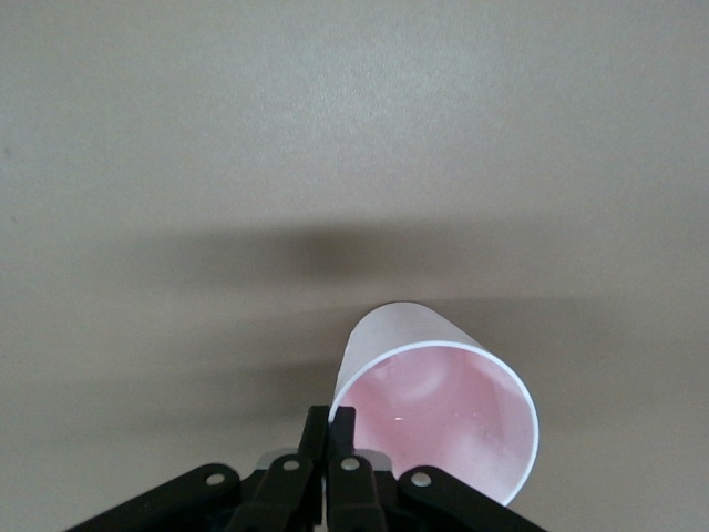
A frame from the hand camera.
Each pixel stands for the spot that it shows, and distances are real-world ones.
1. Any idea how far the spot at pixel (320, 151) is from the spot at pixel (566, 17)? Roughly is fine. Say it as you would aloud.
Thirteen centimetres
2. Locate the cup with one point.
(443, 411)
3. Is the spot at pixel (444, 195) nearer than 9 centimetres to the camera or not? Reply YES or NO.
NO
